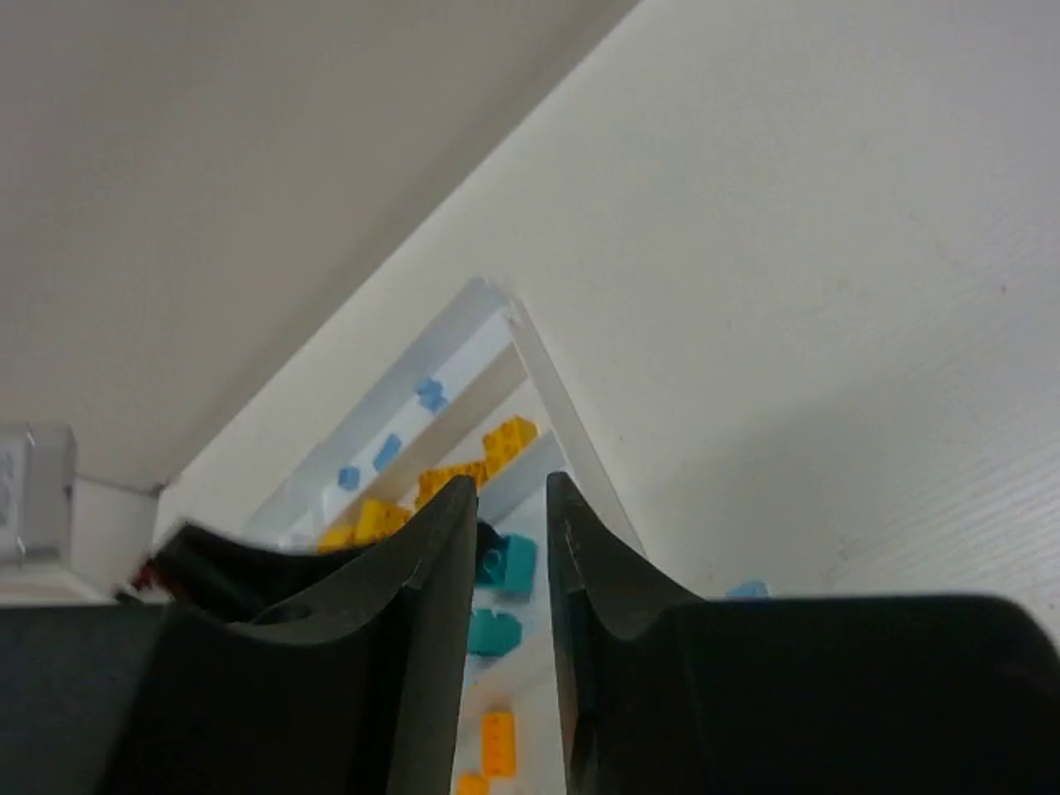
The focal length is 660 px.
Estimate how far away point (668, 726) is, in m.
0.046
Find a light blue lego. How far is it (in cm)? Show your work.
Location: (494, 633)
Opposite edges: (491, 657), (499, 611)
Size in the image = sqrt((499 - 491)^2 + (657 - 611)^2) = 47 px
Actual size ≈ 2.5 cm
Depth = focal length * actual size / size in the image = 660 * 2.5 / 47 = 35.1 cm
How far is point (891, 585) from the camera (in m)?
0.259
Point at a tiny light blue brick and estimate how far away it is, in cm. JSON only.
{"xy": [348, 476], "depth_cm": 54.8}
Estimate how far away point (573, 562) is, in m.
0.096
